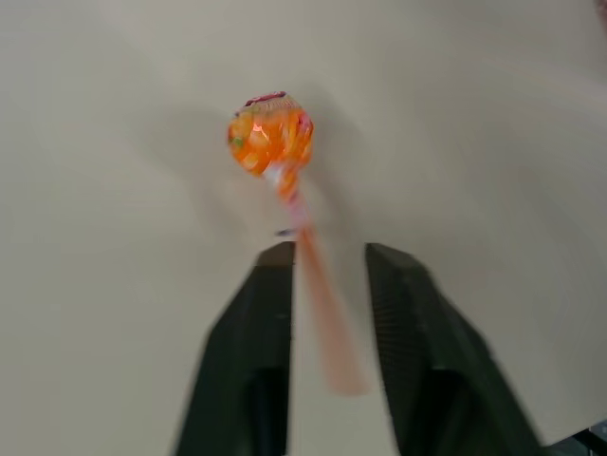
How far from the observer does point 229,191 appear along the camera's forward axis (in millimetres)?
140

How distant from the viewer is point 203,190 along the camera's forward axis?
0.139 metres

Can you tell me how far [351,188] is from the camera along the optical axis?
0.484ft

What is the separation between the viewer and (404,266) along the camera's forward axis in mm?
78

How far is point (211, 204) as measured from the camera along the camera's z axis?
13.9cm

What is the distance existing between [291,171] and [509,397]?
0.298 feet

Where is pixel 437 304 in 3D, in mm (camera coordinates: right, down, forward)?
(25, 14, 69)

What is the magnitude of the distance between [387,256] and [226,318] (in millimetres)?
40

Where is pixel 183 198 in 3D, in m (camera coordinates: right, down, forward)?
(-0.044, -0.012, 0.138)

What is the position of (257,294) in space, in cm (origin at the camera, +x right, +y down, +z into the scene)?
(-0.9, 1.2, 7.2)

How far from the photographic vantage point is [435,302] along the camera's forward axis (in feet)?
0.228

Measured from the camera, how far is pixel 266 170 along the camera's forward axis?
12.6 cm

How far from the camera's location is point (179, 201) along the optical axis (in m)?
0.137

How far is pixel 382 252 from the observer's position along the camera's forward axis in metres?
0.092

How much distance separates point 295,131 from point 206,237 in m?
0.049
